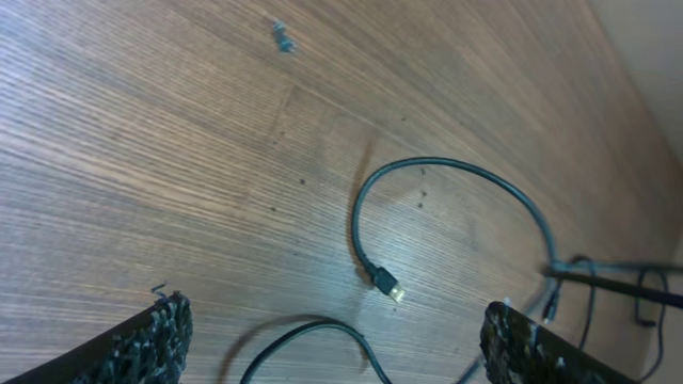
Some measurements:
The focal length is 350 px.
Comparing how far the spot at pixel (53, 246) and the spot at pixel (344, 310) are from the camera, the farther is the spot at pixel (344, 310).
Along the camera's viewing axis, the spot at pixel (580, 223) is 19.0 inches out.
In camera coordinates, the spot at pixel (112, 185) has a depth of 7.1 inches.
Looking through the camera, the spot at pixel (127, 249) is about 7.4 inches away.
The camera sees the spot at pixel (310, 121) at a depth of 9.3 inches.
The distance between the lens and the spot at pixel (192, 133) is 7.8 inches.
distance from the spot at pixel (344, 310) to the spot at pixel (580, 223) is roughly 15.6 inches
